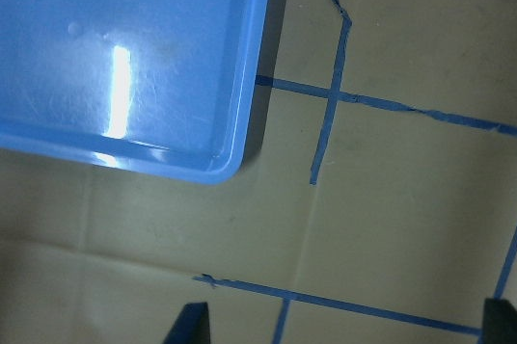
how much further does the gripper need to advance to be level with the blue tray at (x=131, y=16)
(Unit: centimetres)
31.5 centimetres
wrist camera vertical offset from the gripper's centerline to the blue tray
(Unit: centimetres)
16.3 centimetres up
Side offset from my fingertips to the blue tray, in centimetres?
19.9 centimetres to the left
